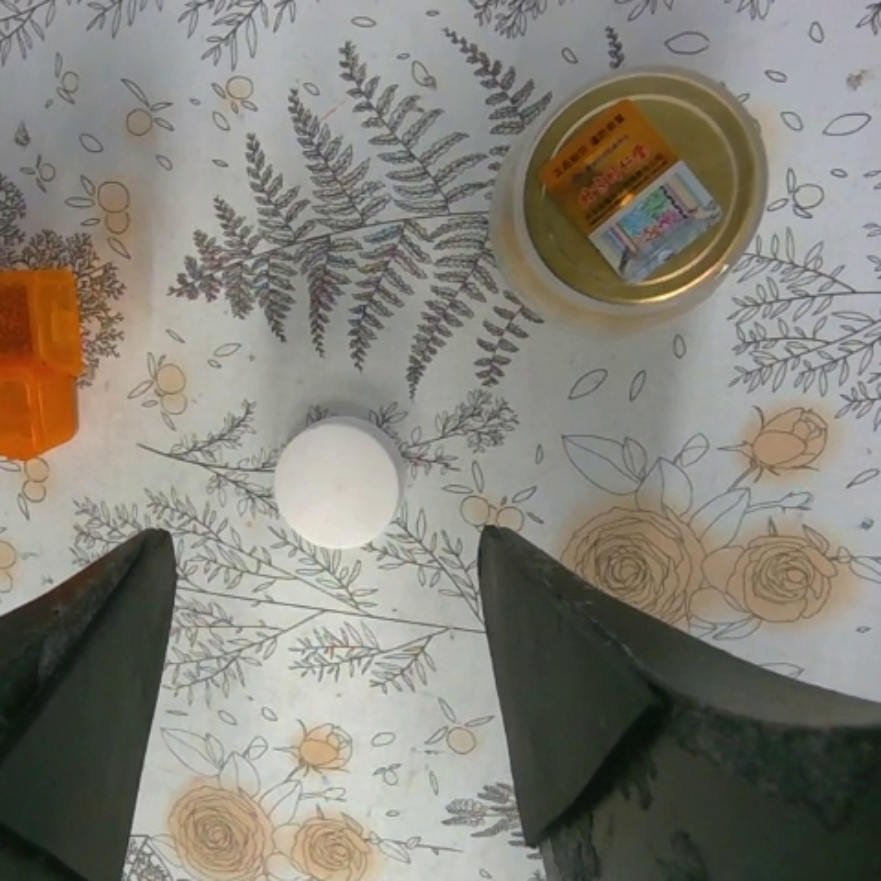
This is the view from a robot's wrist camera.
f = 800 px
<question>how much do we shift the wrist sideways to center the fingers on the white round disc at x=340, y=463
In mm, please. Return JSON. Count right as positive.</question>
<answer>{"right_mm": 4}</answer>
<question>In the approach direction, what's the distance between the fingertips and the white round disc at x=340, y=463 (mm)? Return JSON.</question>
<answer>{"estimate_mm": 68}</answer>
